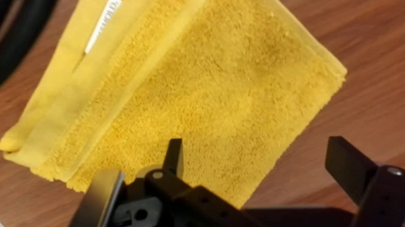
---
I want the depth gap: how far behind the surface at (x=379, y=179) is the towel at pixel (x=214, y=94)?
84 mm.

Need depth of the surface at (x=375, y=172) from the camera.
117 mm.

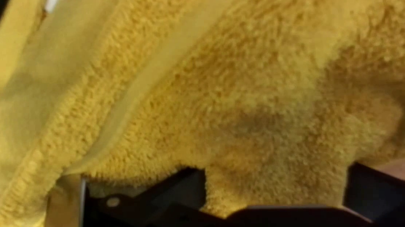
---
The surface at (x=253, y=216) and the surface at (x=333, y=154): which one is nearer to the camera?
The surface at (x=253, y=216).

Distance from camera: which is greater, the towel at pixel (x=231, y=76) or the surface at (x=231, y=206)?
The surface at (x=231, y=206).

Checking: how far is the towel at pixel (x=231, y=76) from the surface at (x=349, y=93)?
55 mm.

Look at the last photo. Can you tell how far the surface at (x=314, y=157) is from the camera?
125 mm.

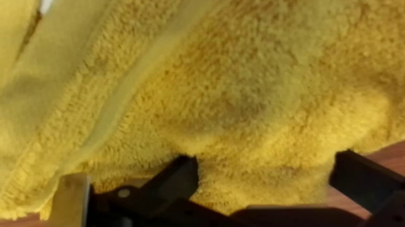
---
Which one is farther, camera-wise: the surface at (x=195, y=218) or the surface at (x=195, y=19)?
The surface at (x=195, y=19).

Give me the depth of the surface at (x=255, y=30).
105 mm.

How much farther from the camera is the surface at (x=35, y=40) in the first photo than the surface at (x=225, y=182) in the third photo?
48 mm.

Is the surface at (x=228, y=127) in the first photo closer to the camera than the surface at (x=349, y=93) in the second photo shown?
No.

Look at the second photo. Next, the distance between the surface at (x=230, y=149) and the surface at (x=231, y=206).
32 mm.

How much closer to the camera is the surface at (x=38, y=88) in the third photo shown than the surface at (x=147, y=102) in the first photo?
66 mm.

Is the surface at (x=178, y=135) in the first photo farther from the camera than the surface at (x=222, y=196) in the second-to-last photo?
Yes.

